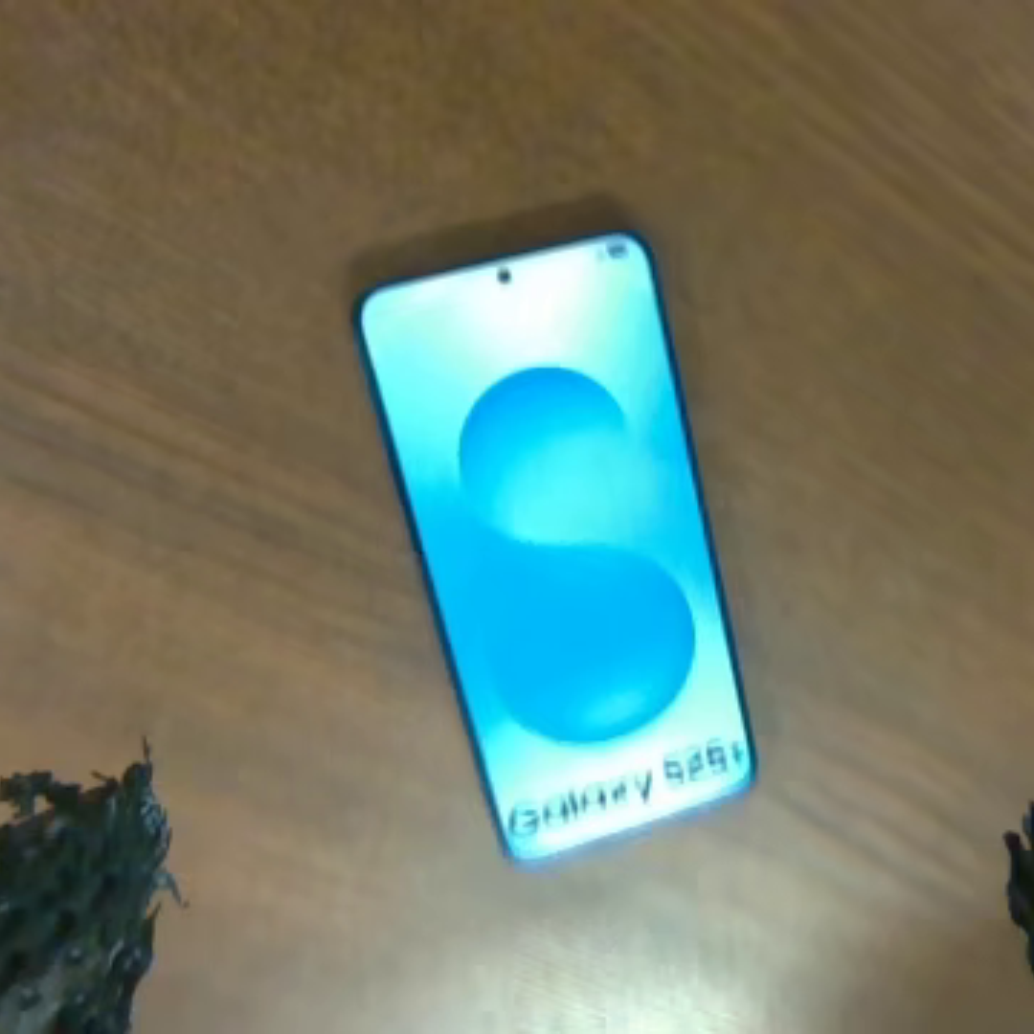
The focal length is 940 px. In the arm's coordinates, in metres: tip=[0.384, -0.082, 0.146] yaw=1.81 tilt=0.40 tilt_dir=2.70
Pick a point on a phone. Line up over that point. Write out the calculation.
Phone: pixel (521, 363)
Spot straight below the gripper: (457, 563)
Offset right in the image ≈ 0.017 m
Offset up in the image ≈ 0.052 m
Image right, in the arm's axes = (cos(yaw), sin(yaw)) = (cos(1.81), sin(1.81)) = (-0.237, 0.972)
Image up, in the arm's axes = (-sin(yaw), cos(yaw)) = (-0.972, -0.237)
Move = offset right × image right + offset up × image up = 0.017 × (-0.237, 0.972) + 0.052 × (-0.972, -0.237) = (-0.055, 0.004) m
Target = tip + move = (0.384, -0.082) + (-0.055, 0.004) = (0.329, -0.078) m
Length of the move = √((-0.055)² + 0.004²) = 0.055 m
Lined up before the move (within 0.02 m)? 0.055 ≥ 0.02, so no
